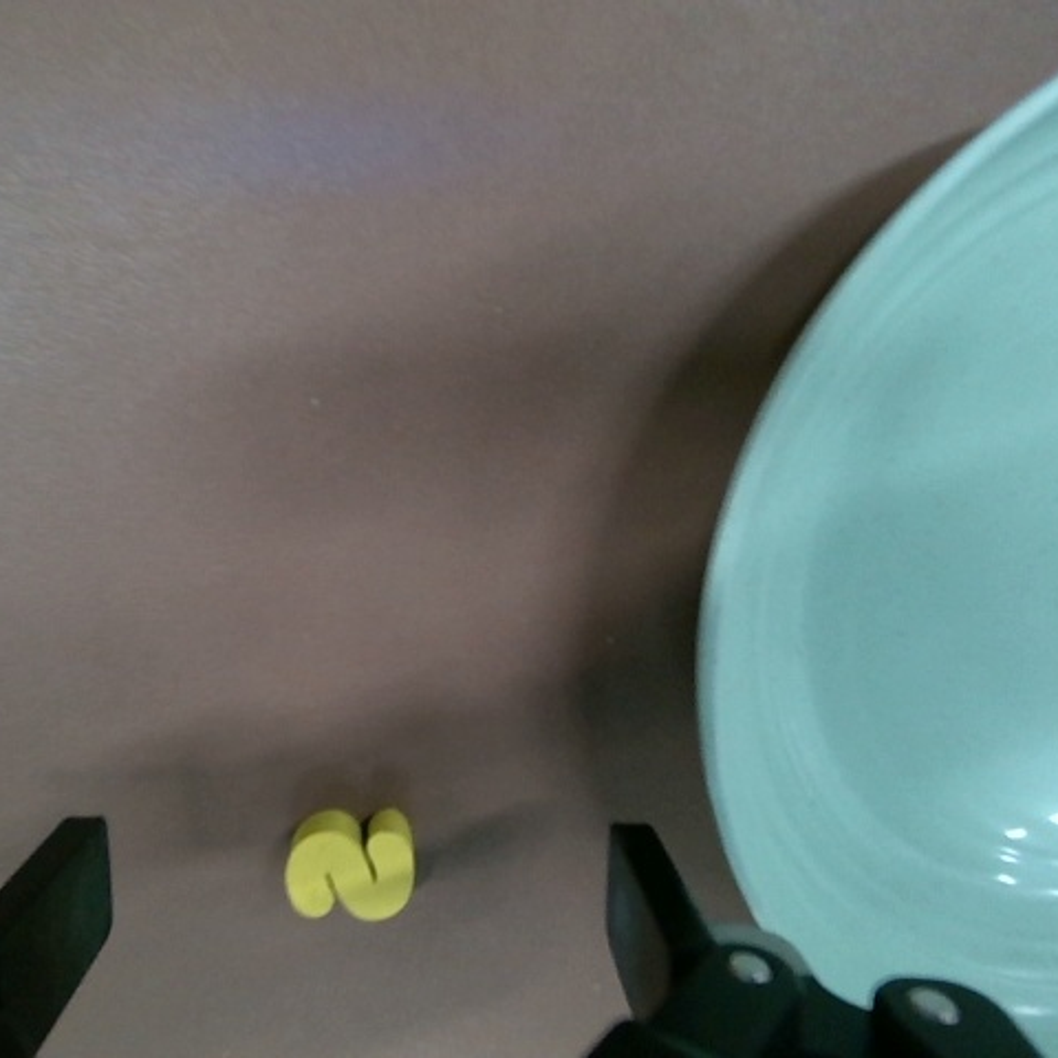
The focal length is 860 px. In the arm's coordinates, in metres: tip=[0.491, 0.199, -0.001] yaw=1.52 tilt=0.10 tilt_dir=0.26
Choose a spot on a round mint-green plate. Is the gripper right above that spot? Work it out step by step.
Round mint-green plate: pixel (913, 618)
Where the gripper would land: (365, 842)
Gap right in the image ≈ 0.102 m
Gap up in the image ≈ 0.043 m
Image right, in the arm's axes = (cos(yaw), sin(yaw)) = (cos(1.52), sin(1.52)) = (0.051, 0.999)
Image up, in the arm's axes = (-sin(yaw), cos(yaw)) = (-0.999, 0.051)
Move = gap right × image right + gap up × image up = 0.102 × (0.051, 0.999) + 0.043 × (-0.999, 0.051) = (-0.038, 0.104) m
New position = tip + move = (0.491, 0.199) + (-0.038, 0.104) = (0.453, 0.303) m
Distance to move = √((-0.038)² + 0.104²) = 0.111 m
Lined up (within 0.02 m)? 0.111 ≥ 0.02, so no
